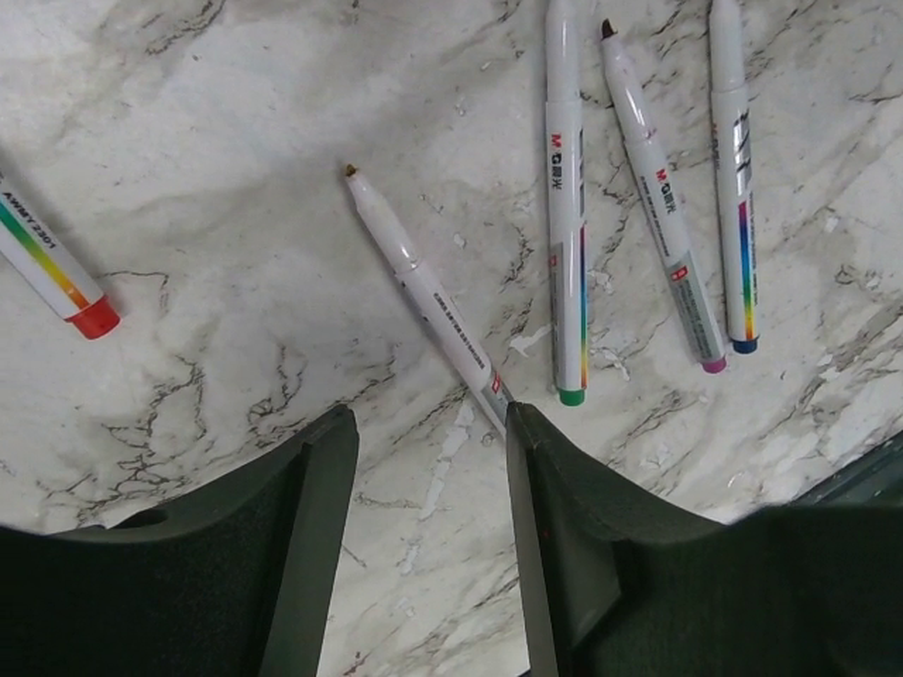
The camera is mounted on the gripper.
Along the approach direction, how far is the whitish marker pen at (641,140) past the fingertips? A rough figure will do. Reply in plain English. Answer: Measured along the approach axis, the fingertips are short of the whitish marker pen at (641,140) by 7 cm.
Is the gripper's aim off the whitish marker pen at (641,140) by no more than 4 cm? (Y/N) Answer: N
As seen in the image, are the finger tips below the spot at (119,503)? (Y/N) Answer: N.
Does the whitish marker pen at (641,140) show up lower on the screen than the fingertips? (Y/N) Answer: N.
